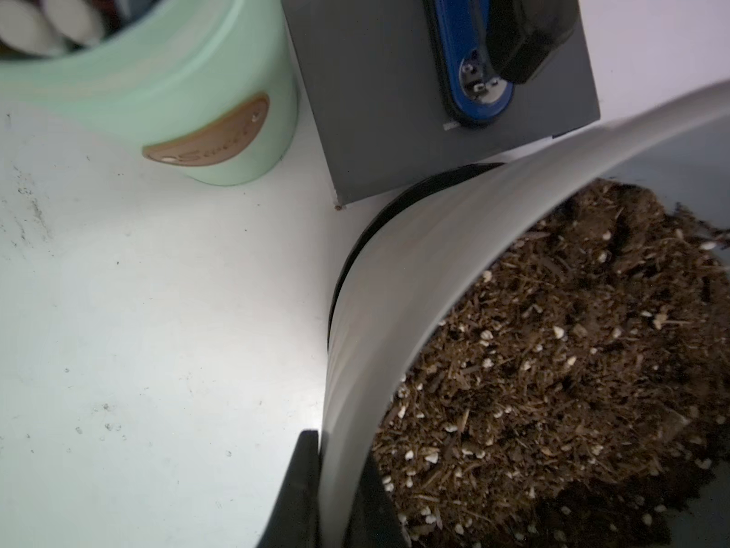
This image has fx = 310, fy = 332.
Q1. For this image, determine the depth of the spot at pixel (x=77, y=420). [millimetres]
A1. approximately 210 mm

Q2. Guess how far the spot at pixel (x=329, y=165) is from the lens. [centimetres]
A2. approximately 17.9 cm

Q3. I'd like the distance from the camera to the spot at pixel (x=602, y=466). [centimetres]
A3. approximately 19.5 cm

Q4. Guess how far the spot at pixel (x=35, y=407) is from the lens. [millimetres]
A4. approximately 205 mm

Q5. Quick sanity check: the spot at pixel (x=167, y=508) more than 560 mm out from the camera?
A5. no

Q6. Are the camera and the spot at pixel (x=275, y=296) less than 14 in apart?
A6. yes

